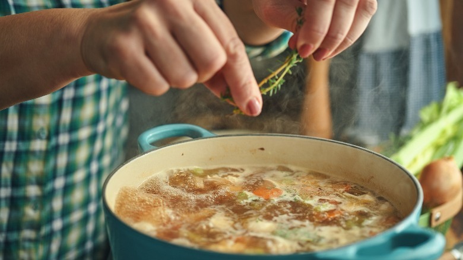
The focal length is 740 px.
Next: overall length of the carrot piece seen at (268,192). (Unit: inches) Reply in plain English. Roughly 1.1 in at its longest.
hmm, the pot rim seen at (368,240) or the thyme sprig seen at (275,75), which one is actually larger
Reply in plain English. The pot rim.
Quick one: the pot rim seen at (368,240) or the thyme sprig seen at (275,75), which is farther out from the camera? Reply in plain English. The thyme sprig is the more distant one.
